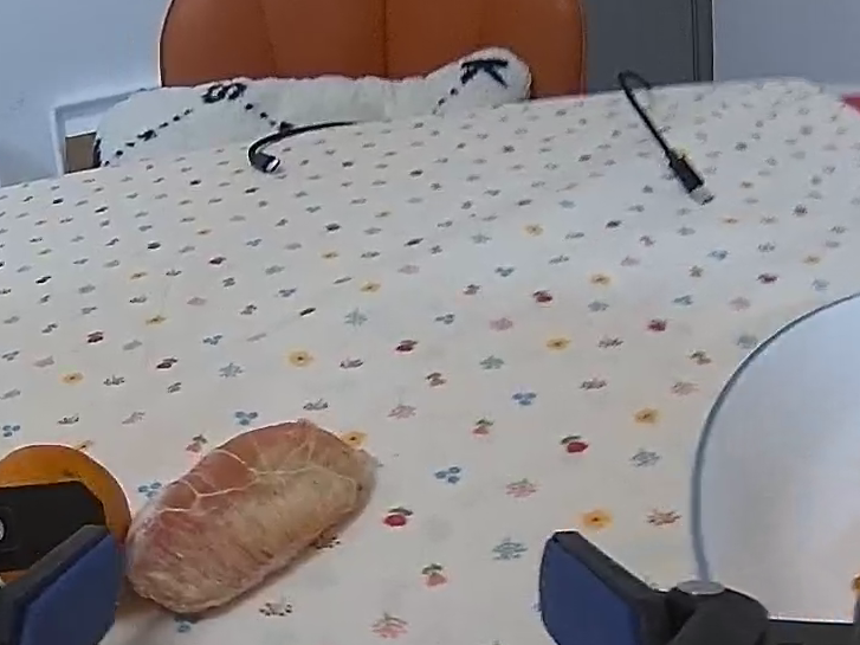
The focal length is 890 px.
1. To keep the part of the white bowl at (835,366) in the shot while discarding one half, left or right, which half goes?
left
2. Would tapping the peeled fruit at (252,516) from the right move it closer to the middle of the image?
no
